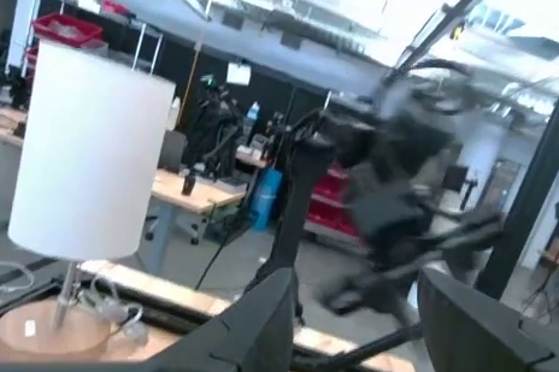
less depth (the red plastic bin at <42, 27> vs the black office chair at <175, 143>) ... black office chair
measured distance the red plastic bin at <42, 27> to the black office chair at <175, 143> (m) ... 3.260
